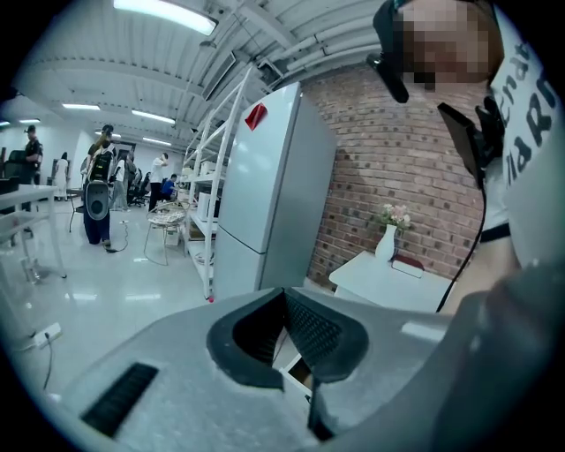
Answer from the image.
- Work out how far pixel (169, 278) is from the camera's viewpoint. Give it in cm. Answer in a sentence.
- The camera is separated from pixel (169, 278) by 103.8 cm.
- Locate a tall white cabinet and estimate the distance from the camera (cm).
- (266, 195), 56.6 cm
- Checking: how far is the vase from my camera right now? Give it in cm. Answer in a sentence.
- The z-distance from the camera to the vase is 61.7 cm.
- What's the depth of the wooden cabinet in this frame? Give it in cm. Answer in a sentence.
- This photo doesn't show any wooden cabinet.
